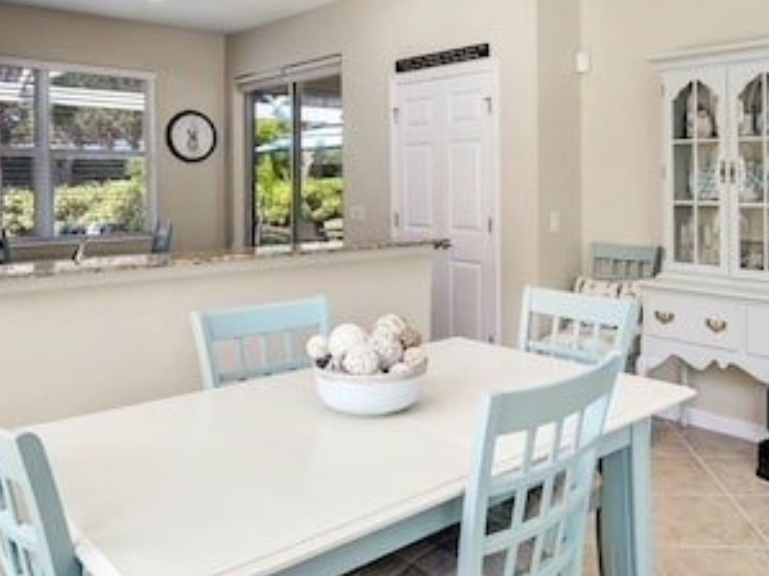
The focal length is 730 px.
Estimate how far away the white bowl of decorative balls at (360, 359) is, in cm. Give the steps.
Edges: (307, 354), (427, 354)
Real size ≈ 28.6 cm
Size in the image = 427 − 307 = 120 px
Depth = focal length × real size / size in the image = 730 × 28.6 / 120 = 174.0 cm
